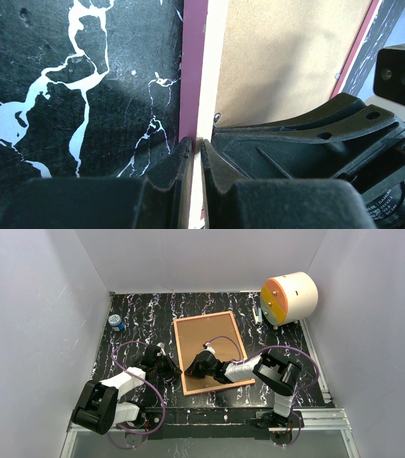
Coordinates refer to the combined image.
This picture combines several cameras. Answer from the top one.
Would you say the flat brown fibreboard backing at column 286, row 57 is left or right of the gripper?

right

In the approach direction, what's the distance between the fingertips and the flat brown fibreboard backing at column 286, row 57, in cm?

9.7

